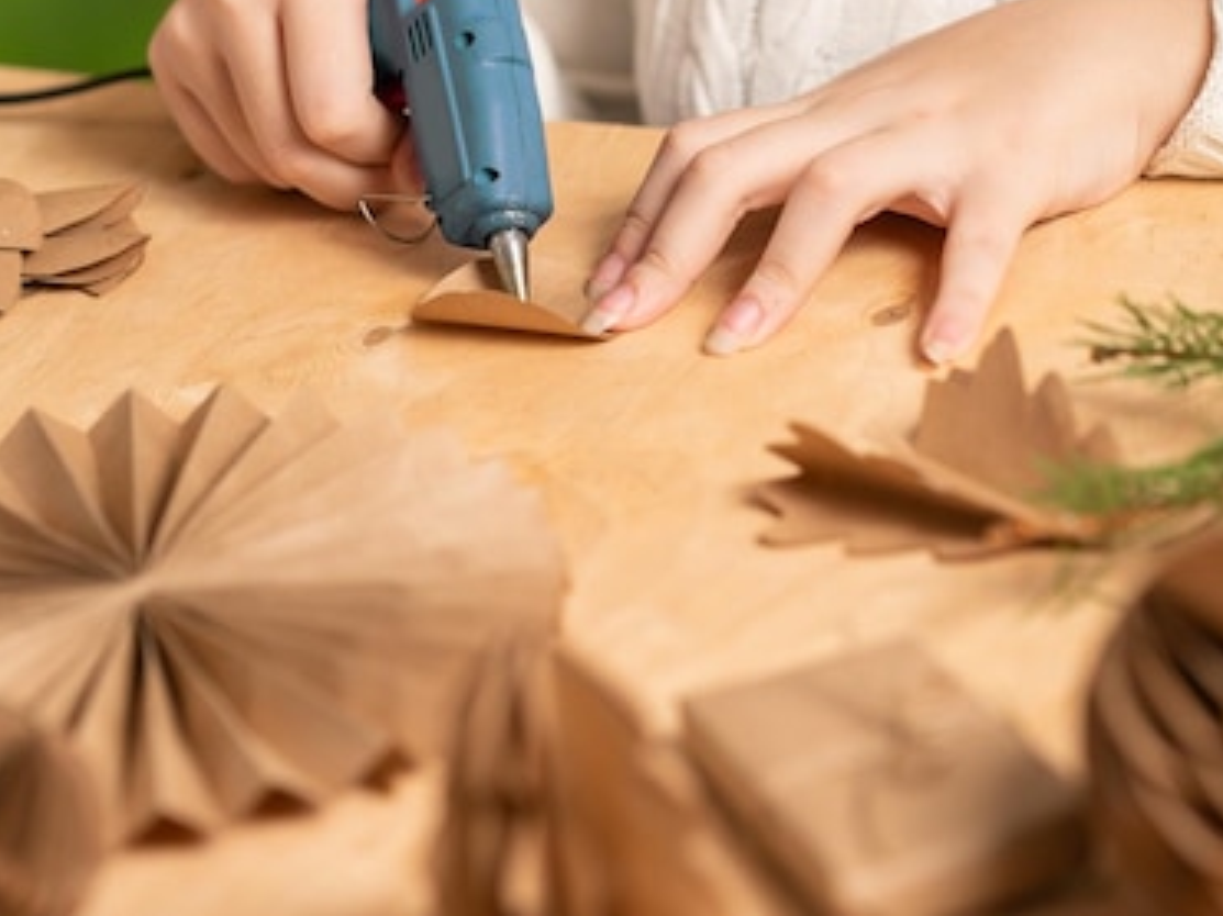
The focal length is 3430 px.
> Work out how far the kraft paper cutout at (x=944, y=472) is from the camera's viewpoint.
The distance from the camera to the kraft paper cutout at (x=944, y=472) is 78.7 cm.
